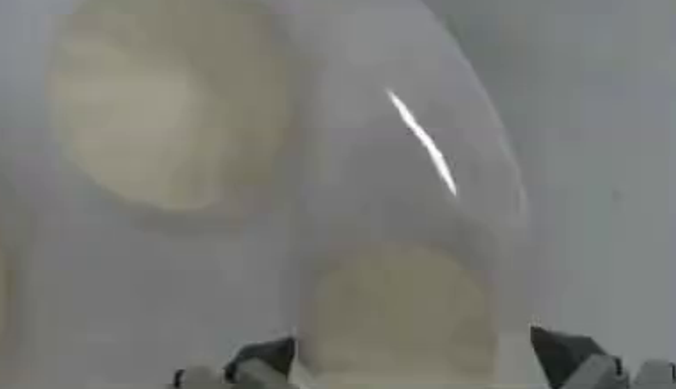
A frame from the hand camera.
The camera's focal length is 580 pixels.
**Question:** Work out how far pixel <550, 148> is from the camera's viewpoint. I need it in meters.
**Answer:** 0.265 m

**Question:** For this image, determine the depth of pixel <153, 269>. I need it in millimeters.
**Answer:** 212 mm

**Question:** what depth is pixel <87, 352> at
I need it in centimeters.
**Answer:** 20.5 cm

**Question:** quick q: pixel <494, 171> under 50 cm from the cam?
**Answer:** yep

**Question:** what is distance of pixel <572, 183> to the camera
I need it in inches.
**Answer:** 10.5 in

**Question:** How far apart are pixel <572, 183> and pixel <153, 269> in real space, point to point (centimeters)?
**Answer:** 18.8 cm

